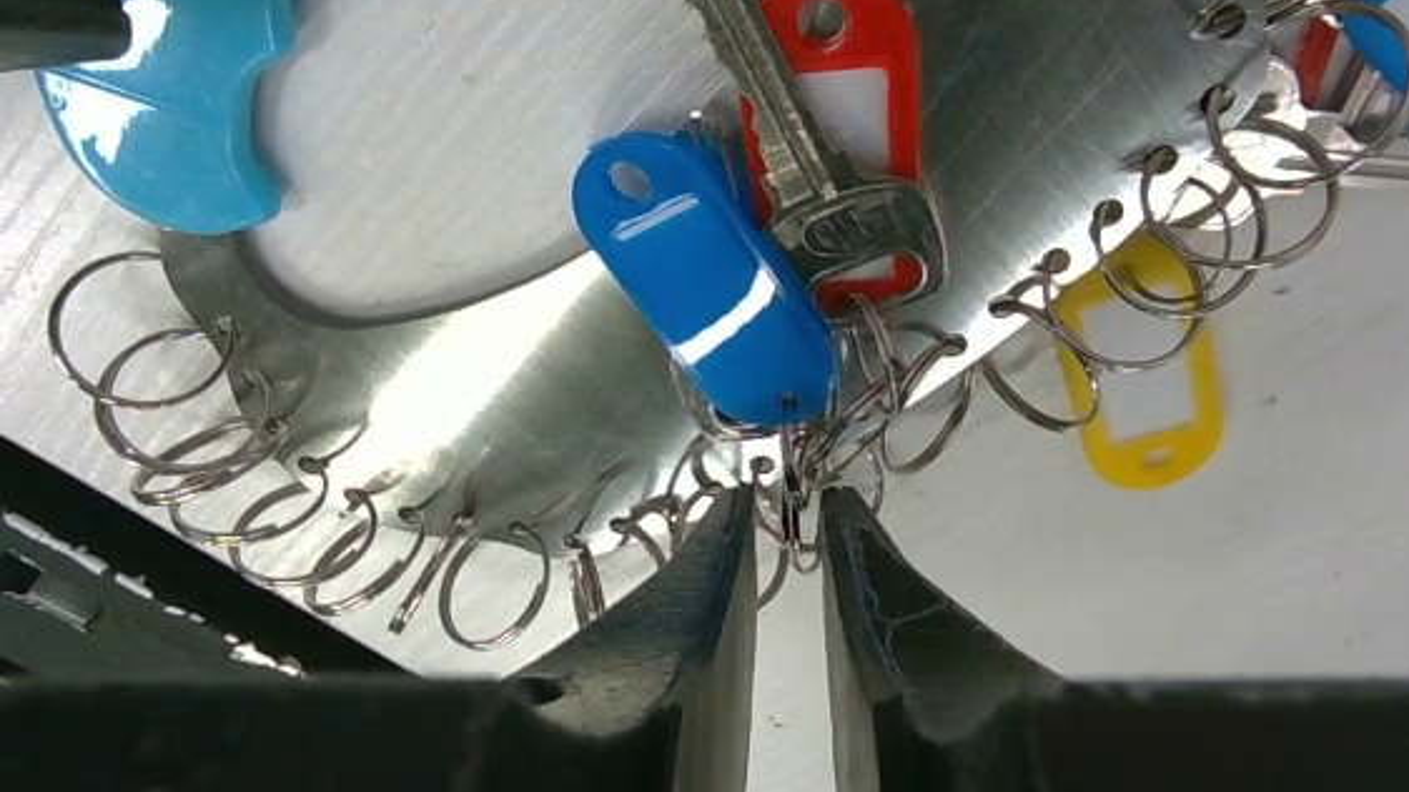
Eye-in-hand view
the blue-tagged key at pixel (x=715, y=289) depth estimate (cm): 13.3
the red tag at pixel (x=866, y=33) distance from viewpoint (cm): 11.7
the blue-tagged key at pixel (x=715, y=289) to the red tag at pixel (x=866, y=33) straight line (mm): 38
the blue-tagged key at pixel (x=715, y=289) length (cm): 4.8
